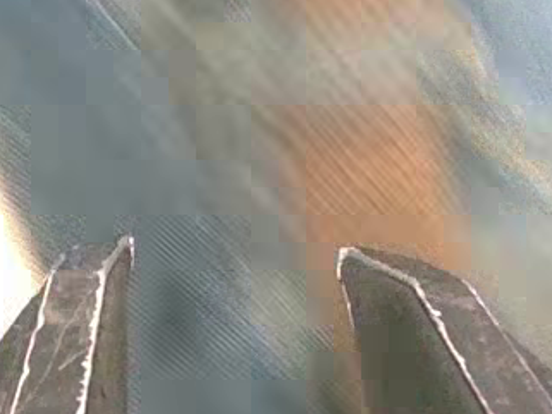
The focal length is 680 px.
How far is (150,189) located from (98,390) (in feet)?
0.23

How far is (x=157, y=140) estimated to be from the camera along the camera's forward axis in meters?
0.14

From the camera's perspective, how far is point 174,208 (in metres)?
0.13

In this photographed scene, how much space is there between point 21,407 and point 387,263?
4.8 centimetres

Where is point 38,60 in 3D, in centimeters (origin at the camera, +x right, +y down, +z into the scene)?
(-5.1, -3.1, 13.9)

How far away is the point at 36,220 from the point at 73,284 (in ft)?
0.20

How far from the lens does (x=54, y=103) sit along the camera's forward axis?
0.449 ft

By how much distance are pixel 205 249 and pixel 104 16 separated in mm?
57

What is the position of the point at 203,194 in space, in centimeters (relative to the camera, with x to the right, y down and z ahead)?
(-1.5, -0.2, 13.5)

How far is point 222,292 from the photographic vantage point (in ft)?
0.42

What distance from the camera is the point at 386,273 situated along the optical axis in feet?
0.28

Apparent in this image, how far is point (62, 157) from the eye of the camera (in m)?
0.13

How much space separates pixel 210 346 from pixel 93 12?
0.08m

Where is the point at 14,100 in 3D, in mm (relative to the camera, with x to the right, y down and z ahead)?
(-55, -22, 136)

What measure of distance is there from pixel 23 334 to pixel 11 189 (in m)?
0.07

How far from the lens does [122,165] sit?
135 millimetres

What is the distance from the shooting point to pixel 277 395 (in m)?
0.12

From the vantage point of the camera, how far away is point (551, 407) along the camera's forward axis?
67mm
